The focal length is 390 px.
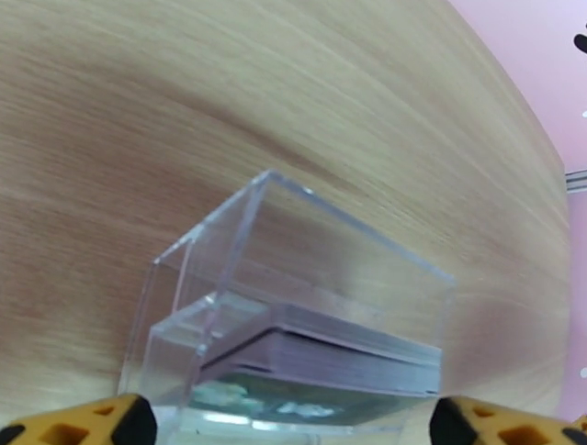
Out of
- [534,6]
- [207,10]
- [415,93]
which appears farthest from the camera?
[534,6]

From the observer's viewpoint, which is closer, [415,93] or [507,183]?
[415,93]

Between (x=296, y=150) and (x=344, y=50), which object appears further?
(x=344, y=50)

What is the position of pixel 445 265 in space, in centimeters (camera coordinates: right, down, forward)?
(11.3, 3.1, 26.8)

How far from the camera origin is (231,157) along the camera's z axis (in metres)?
0.166

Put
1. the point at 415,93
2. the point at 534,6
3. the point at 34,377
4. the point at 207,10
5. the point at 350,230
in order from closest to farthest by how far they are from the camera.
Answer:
1. the point at 34,377
2. the point at 207,10
3. the point at 350,230
4. the point at 415,93
5. the point at 534,6

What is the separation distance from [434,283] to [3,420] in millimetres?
263

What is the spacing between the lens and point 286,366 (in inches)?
3.73

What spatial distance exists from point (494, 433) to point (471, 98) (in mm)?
350

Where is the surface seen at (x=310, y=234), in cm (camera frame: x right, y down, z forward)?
(0.8, 0.6, 18.9)

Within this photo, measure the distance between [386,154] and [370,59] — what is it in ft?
0.222

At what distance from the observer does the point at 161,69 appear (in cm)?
14.8

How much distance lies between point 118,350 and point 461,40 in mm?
421

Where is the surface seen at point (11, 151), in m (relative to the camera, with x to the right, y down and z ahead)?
(-0.100, -0.026, 0.107)

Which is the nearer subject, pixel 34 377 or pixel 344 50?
pixel 34 377

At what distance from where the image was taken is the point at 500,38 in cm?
40.3

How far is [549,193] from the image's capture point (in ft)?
1.712

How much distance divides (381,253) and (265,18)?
0.485 feet

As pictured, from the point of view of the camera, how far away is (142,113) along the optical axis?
0.142 m

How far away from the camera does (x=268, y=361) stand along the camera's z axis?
93 millimetres

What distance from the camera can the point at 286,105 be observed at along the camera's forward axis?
18.8 centimetres

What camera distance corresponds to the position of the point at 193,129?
0.155 m

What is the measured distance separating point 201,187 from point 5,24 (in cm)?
11.5
